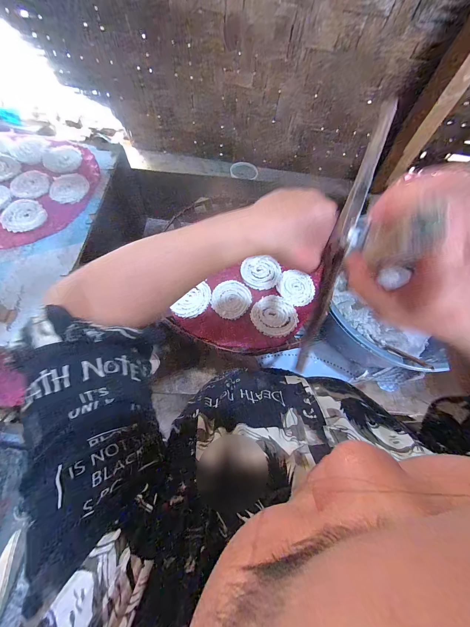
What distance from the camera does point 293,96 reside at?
2.134ft

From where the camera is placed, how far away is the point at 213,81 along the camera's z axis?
636mm

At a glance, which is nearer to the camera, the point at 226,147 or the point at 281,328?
the point at 281,328

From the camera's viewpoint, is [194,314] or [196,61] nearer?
[194,314]

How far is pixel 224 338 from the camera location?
47.3 cm

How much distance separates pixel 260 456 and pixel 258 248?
18.6cm

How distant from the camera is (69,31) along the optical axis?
0.600m

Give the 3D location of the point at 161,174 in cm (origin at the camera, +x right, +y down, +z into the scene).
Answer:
(-20.0, -37.6, 68.6)

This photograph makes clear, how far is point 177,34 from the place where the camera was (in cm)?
55.9

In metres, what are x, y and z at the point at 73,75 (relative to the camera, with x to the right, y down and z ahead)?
(-0.433, -0.638, 0.677)

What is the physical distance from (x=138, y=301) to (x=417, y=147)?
2.603 feet

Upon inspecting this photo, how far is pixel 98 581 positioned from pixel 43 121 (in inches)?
45.88

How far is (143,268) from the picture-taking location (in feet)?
0.723

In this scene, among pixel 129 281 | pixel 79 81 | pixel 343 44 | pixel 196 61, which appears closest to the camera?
pixel 129 281

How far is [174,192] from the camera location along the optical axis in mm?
720

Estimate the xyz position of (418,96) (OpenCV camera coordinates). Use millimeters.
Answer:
(431, -509, 593)

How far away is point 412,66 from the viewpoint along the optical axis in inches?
21.95

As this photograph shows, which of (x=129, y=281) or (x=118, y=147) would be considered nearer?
(x=129, y=281)

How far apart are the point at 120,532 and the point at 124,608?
0.032m

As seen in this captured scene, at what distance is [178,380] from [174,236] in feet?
1.612

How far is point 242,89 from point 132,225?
45.2cm

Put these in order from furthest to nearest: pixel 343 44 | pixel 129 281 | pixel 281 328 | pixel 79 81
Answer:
1. pixel 79 81
2. pixel 343 44
3. pixel 281 328
4. pixel 129 281

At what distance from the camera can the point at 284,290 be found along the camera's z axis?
51.5cm
